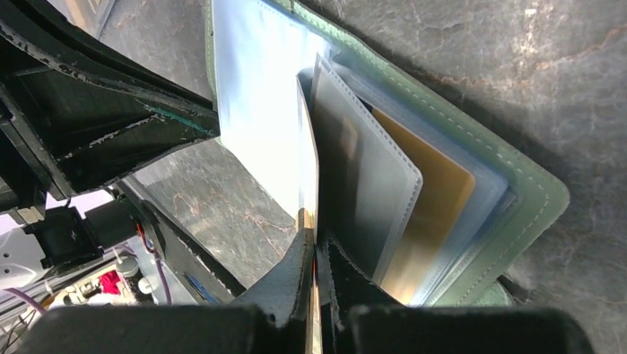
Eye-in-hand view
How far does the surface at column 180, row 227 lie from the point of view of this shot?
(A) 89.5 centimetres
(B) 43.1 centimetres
B
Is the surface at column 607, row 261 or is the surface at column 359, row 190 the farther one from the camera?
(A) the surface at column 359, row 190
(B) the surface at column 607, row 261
A
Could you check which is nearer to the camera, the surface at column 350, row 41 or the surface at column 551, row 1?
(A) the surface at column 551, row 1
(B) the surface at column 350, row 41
A
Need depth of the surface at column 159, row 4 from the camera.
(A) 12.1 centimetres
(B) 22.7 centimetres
B
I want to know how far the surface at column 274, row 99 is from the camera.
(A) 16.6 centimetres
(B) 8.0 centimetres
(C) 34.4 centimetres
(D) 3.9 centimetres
A
